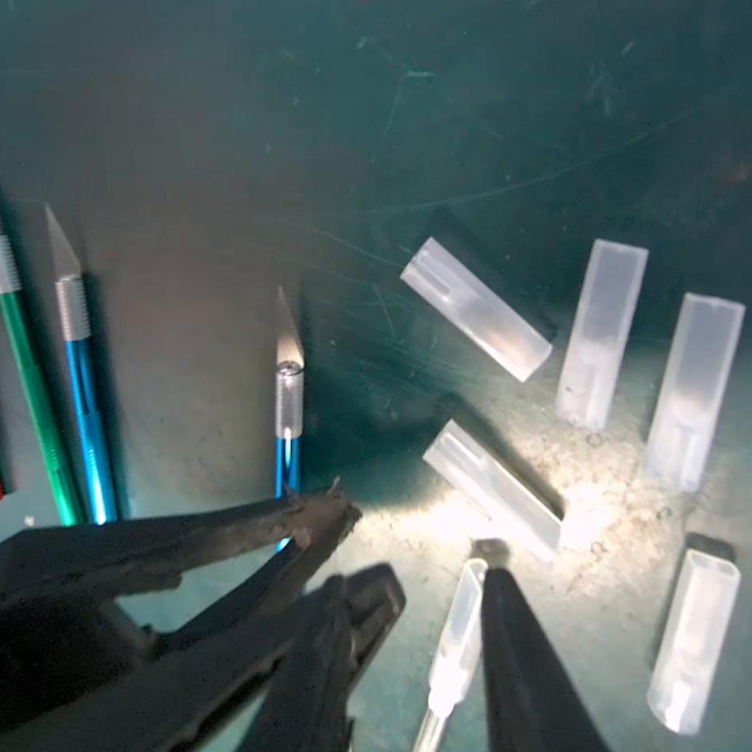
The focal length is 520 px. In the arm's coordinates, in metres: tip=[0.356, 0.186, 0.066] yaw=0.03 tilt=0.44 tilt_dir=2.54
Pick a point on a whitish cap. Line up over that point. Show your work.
Whitish cap: at (458, 630)
Where the gripper would land: (477, 473)
Error right in the picture ≈ -0.003 m
Error up in the picture ≈ -0.046 m
Picture right, in the arm's axes = (cos(yaw), sin(yaw)) = (cos(0.03), sin(0.03)) = (1.000, 0.030)
Picture up, in the arm's axes = (-sin(yaw), cos(yaw)) = (-0.030, 1.000)
Move = error right · picture right + error up · picture up = -0.003 · (1.000, 0.030) + (-0.046) · (-0.030, 1.000) = (-0.002, -0.046) m
Goal = tip + move = (0.356, 0.186) + (-0.002, -0.046) = (0.354, 0.140) m
Distance to move = √((-0.002)² + (-0.046)²) = 0.046 m
Lined up already (within 0.02 m)? 0.046 ≥ 0.02, so no
